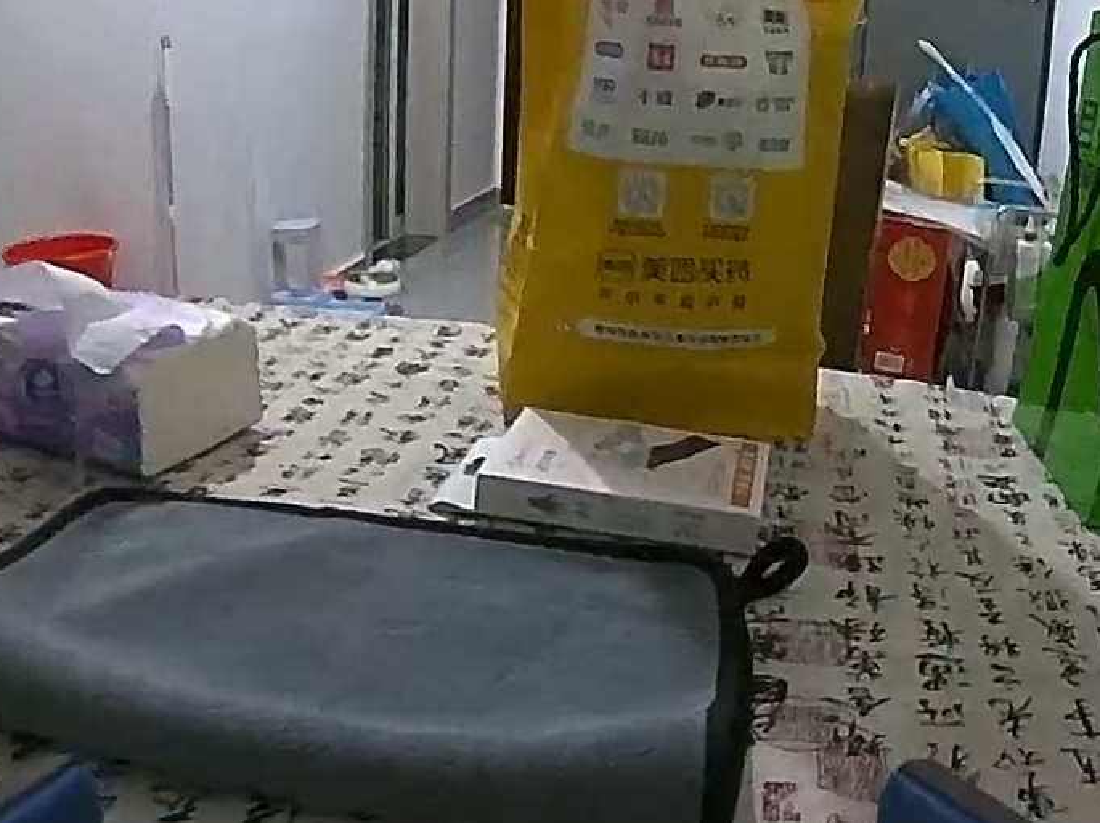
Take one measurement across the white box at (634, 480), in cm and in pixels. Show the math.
Actual size ≈ 13.0 cm
Endpoints: (483, 458), (762, 499)
Apparent size = √((762 − 483)² + (499 − 458)²) = 282 px
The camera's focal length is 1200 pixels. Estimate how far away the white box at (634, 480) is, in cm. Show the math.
Distance = focal length × actual size ÷ apparent size = 1200 × 13.0 ÷ 282 = 55.3 cm
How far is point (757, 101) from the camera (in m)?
0.55
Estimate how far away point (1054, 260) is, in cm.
61.6
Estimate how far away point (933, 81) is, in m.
2.53
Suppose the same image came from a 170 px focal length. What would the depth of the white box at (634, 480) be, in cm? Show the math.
Distance = focal length × actual size ÷ apparent size = 170 × 13.0 ÷ 282 = 7.8 cm
